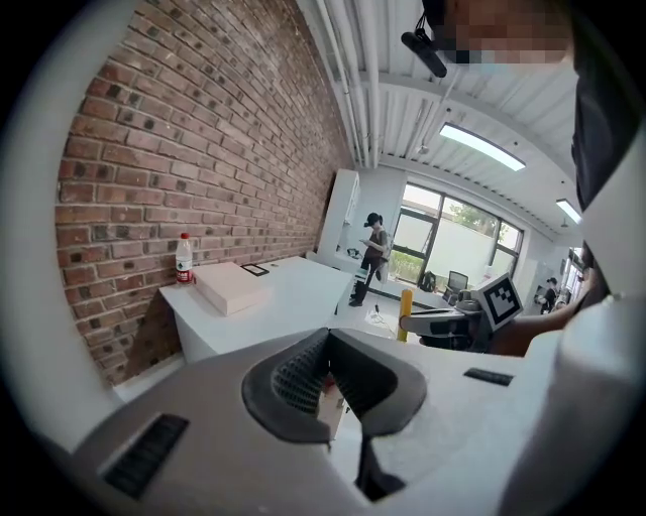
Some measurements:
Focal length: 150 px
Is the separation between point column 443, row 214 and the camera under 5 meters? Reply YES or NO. YES.
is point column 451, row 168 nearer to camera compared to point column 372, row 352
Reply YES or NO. NO.
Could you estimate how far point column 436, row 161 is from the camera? 2.34 meters.
